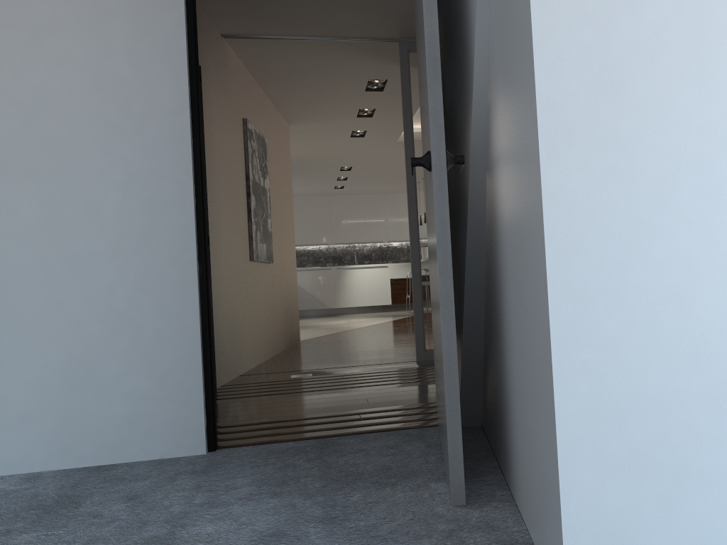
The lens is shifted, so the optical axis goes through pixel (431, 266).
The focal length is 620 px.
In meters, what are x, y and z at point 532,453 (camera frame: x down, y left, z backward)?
(0.42, -0.22, -1.40)

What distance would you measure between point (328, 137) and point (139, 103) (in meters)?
5.63

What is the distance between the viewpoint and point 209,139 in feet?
13.6

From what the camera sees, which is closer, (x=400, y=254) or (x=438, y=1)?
(x=438, y=1)

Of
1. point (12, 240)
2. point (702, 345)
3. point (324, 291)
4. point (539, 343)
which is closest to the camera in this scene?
point (702, 345)

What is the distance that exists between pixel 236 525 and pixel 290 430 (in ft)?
3.52

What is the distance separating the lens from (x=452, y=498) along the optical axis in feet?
5.58

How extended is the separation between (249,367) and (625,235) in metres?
4.21

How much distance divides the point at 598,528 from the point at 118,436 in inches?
75.7

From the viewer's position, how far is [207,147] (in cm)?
410

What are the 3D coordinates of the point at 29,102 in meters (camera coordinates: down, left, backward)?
(-0.61, 1.49, -2.32)

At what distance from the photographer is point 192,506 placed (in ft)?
5.98

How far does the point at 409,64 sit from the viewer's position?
192 inches

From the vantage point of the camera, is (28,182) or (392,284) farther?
(392,284)

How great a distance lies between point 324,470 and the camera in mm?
2109

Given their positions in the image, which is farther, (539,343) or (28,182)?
(28,182)

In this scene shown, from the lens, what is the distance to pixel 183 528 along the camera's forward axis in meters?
1.66

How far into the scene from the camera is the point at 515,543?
4.75ft

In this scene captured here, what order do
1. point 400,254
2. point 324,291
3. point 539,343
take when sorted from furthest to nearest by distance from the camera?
1. point 400,254
2. point 324,291
3. point 539,343

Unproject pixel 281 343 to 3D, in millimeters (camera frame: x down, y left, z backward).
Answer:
(760, 1478, -6122)

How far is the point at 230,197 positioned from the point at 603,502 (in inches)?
157

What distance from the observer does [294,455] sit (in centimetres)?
232

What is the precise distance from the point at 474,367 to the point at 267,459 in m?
0.84
